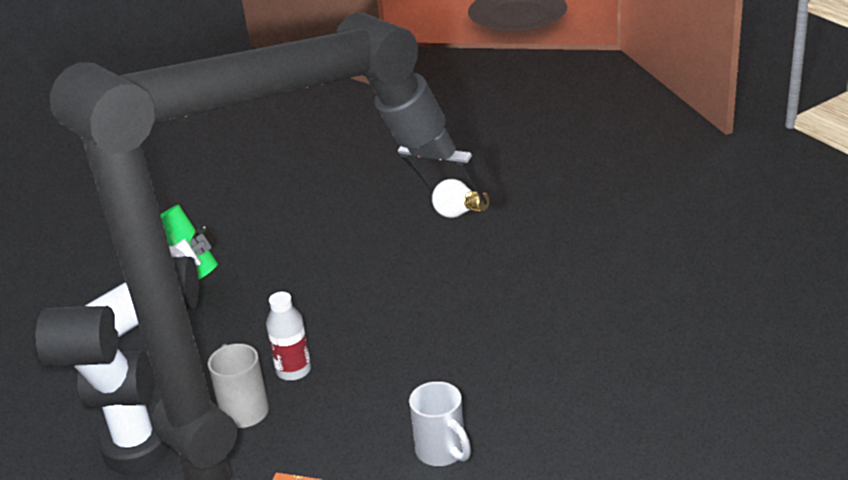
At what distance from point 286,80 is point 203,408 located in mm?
396

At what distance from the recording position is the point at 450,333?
5.892 ft

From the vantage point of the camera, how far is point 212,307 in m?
1.90

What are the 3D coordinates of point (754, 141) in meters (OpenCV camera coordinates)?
(0.602, -0.179, 2.170)

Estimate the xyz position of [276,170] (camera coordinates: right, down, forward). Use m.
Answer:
(-0.275, -0.130, 2.225)

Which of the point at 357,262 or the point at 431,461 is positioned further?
the point at 357,262

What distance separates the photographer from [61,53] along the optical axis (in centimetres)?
272.4

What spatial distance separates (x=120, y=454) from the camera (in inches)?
62.66

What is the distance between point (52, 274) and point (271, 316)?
520 mm

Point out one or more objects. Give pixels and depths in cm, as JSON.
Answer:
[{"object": "bottle", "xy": [287, 338], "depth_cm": 169.4}]

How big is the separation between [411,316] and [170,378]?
55.5 cm

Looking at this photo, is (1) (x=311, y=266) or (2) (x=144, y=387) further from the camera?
(1) (x=311, y=266)

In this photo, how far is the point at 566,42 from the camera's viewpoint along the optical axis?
253.5cm

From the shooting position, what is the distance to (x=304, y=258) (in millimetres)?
1986

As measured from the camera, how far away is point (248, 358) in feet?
5.49

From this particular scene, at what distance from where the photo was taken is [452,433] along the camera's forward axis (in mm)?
1549

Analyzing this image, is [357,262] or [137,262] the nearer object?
[137,262]

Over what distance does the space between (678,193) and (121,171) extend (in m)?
1.14
